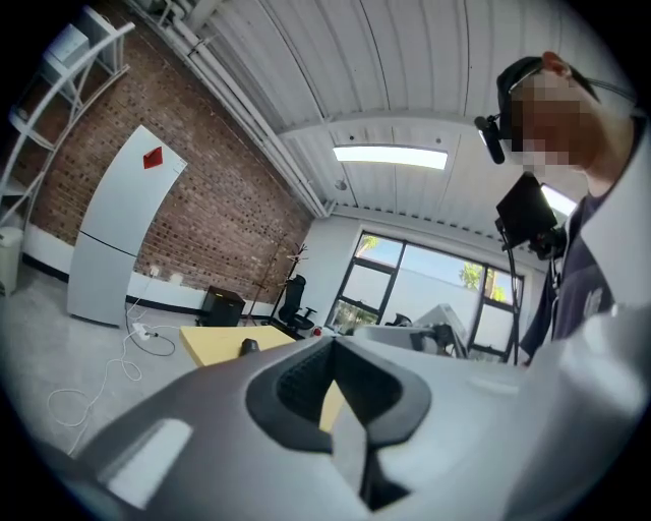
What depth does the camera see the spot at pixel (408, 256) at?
274.3cm
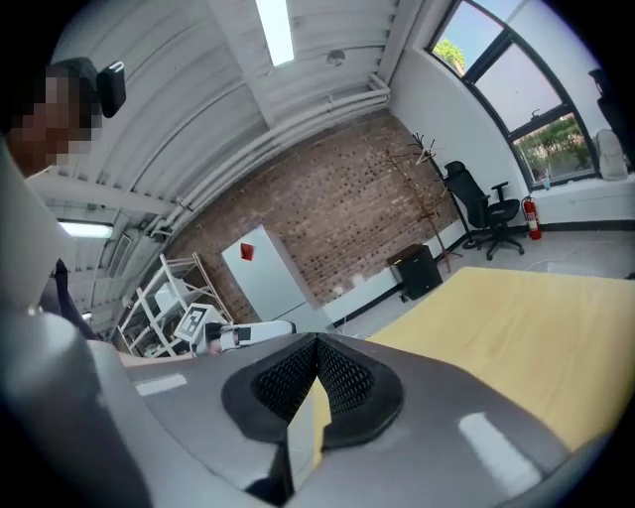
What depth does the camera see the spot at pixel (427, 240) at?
187.9cm
